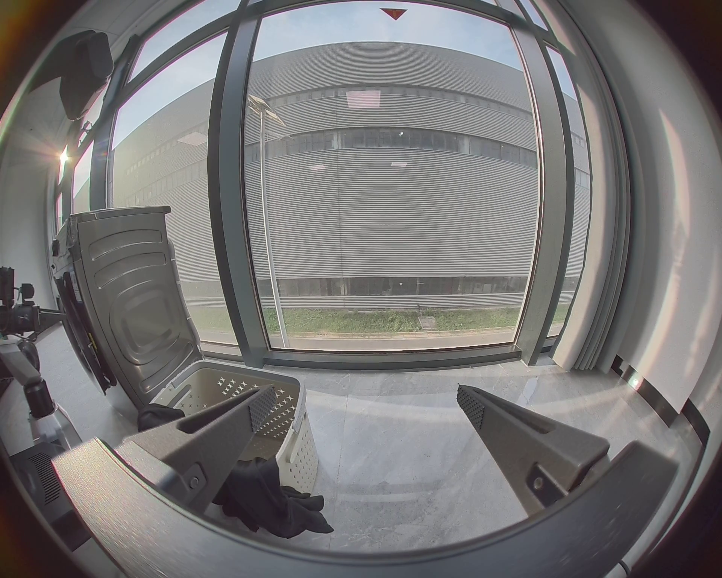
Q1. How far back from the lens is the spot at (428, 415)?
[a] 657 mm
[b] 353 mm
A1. [a]

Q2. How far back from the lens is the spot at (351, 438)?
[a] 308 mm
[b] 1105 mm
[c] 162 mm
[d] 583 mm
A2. [d]

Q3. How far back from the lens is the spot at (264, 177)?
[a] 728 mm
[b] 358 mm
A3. [a]

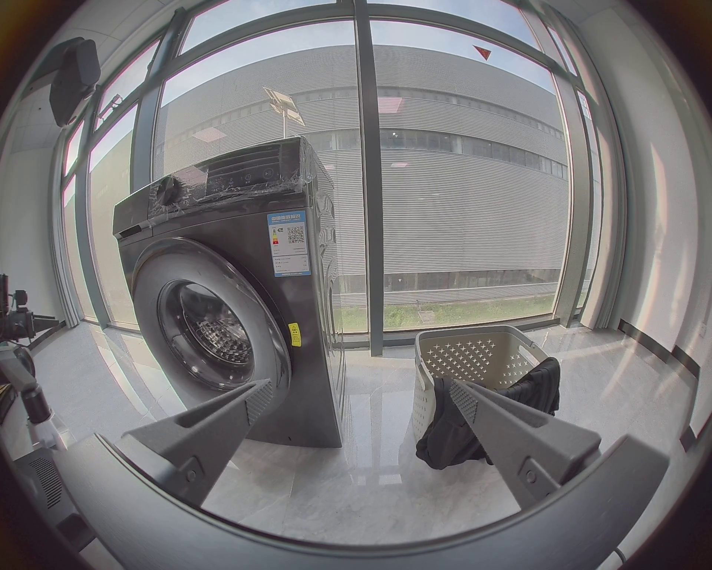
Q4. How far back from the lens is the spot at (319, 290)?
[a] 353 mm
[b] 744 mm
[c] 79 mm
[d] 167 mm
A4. [a]

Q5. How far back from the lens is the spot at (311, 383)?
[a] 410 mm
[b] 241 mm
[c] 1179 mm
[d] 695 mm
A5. [a]

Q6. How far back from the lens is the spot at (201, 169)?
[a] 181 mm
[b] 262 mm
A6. [b]

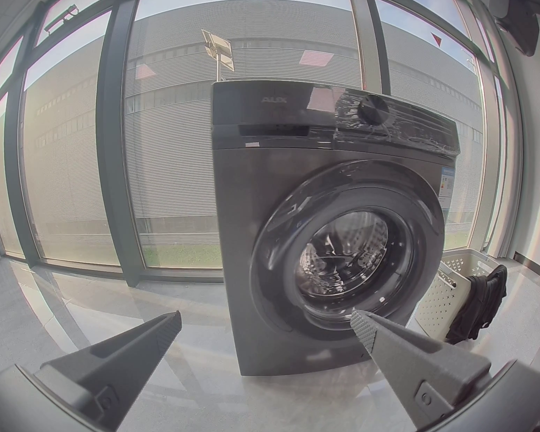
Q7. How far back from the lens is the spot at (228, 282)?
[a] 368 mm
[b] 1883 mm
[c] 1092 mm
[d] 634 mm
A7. [a]

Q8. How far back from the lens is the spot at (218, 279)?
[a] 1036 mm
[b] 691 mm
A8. [a]

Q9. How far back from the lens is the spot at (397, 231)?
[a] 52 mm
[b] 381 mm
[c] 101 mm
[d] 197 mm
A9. [b]

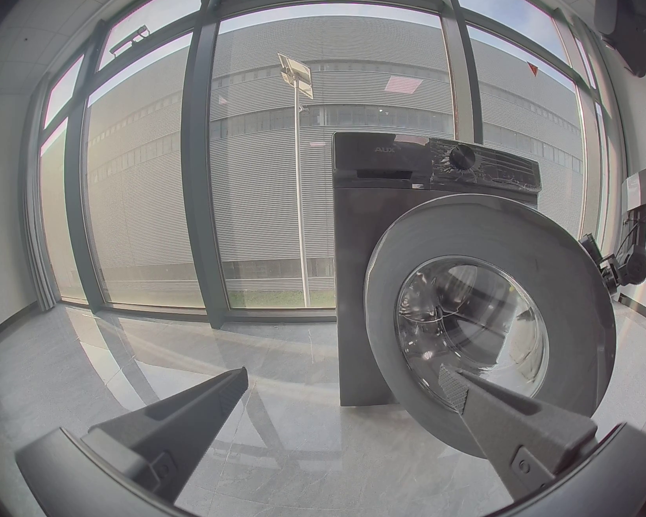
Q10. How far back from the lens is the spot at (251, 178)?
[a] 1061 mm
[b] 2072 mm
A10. [a]

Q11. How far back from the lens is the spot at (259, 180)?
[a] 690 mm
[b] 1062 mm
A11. [b]

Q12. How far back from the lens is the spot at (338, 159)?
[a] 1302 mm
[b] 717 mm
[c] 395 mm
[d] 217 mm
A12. [c]

